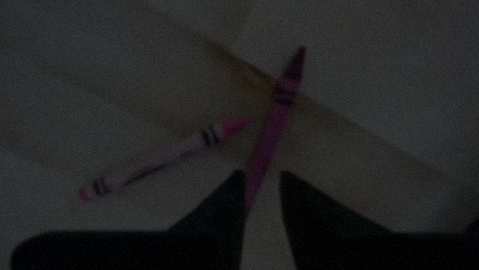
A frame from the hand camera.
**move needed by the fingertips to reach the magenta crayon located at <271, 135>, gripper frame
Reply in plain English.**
0.3 cm to the right, 1.6 cm up and 1.1 cm forward from the fingertips.

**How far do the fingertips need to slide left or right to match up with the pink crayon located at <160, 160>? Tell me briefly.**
4.9 cm to the left or so.

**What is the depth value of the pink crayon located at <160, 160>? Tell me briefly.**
Maybe 11.6 cm.

